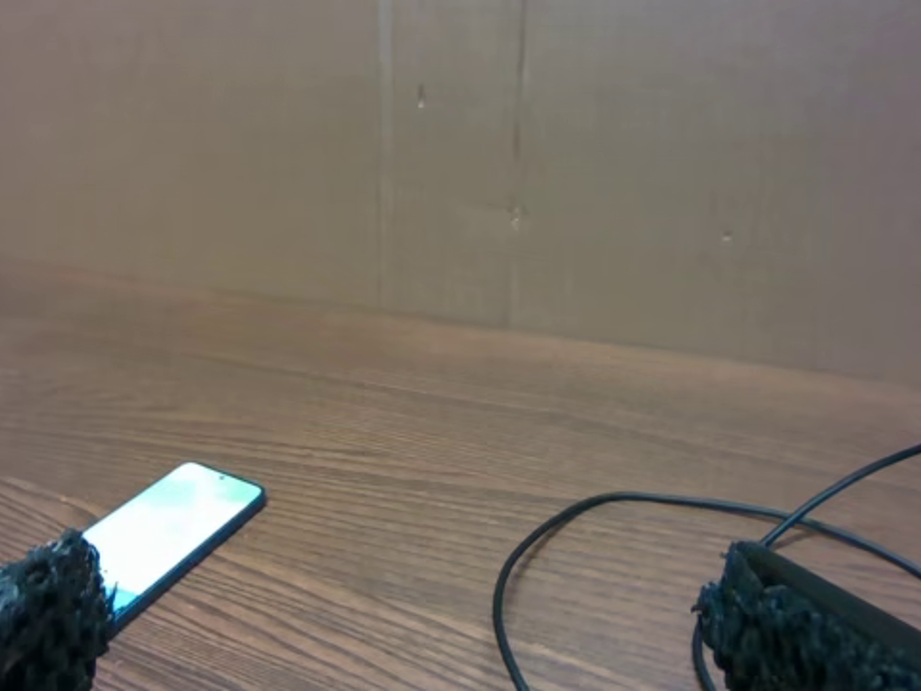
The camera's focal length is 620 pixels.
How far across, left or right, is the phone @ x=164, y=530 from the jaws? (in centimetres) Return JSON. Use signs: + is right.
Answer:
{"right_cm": -15.4}
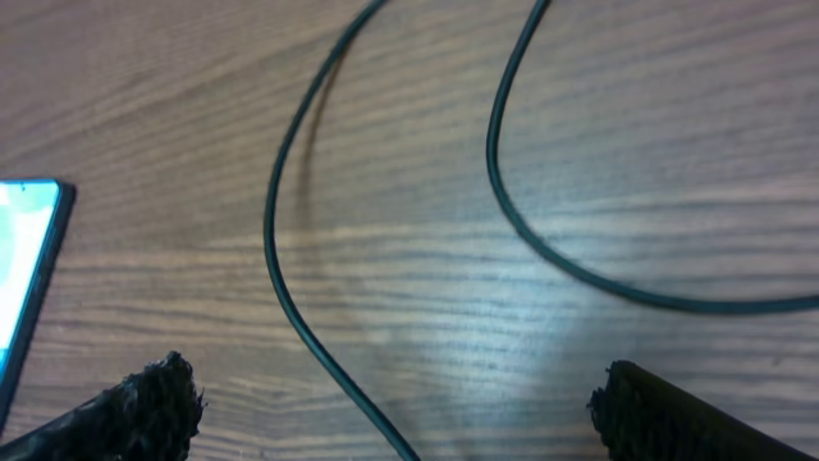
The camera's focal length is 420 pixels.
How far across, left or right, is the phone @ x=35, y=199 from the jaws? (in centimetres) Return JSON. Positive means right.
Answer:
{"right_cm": -23.3}
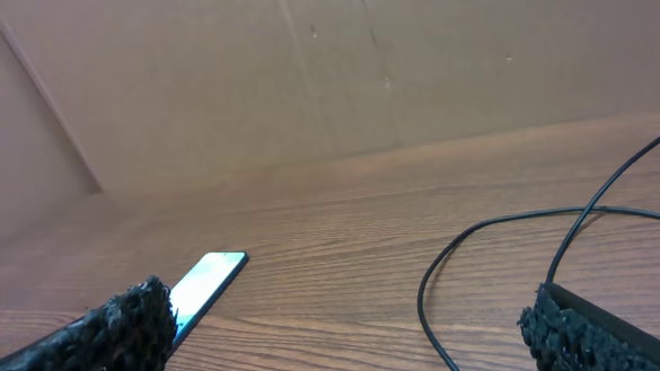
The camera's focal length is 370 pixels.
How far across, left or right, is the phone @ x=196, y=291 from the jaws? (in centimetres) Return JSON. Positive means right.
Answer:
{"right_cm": -19.2}
